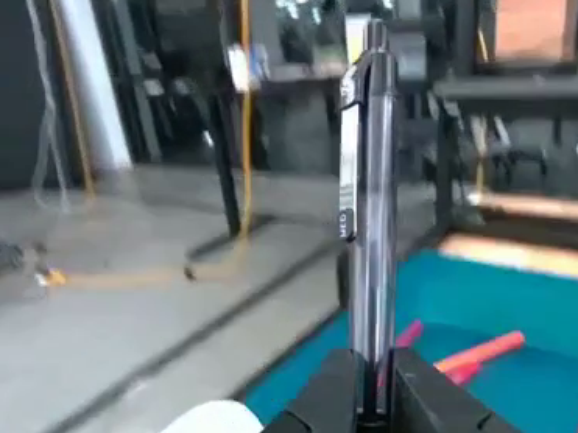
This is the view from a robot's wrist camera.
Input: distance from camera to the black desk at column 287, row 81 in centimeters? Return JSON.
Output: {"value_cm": 203.4}
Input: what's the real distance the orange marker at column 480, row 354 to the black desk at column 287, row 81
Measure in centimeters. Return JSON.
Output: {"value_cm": 186.8}
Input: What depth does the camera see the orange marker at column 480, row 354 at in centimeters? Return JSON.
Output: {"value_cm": 40.9}
